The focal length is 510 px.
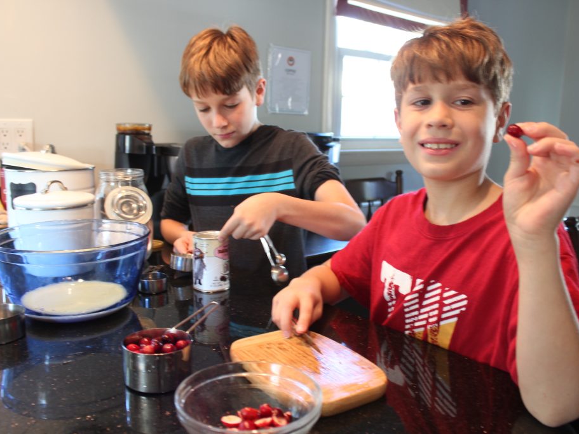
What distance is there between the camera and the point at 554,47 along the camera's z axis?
3.53m

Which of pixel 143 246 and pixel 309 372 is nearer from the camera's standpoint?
pixel 309 372

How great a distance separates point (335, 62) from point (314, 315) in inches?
77.2

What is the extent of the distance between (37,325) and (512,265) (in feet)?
2.46

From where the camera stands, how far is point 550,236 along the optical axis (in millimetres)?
573

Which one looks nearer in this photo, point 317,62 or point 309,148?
point 309,148

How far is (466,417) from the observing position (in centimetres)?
56

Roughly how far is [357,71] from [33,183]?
74.1 inches

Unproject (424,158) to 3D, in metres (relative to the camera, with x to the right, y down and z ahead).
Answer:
(0.22, -0.09, 0.82)

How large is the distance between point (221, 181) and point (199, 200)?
0.09 metres

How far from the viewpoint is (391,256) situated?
37.0 inches

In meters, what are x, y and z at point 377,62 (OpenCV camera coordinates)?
(0.49, -0.85, 2.80)

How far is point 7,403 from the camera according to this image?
23.2 inches

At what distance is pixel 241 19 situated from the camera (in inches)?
84.9

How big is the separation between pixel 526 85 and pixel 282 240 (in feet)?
9.21

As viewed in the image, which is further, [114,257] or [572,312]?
[114,257]

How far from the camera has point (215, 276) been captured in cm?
98

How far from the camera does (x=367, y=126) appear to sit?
2.83 metres

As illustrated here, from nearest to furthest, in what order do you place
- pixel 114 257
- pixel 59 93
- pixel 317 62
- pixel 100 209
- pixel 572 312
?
pixel 572 312, pixel 114 257, pixel 100 209, pixel 59 93, pixel 317 62

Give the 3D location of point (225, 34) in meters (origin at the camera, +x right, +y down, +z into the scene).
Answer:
(-0.16, -0.45, 1.27)

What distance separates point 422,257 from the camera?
883 millimetres

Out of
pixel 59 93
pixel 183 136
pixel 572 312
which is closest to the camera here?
pixel 572 312

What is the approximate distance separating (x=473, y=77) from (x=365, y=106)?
6.67 ft
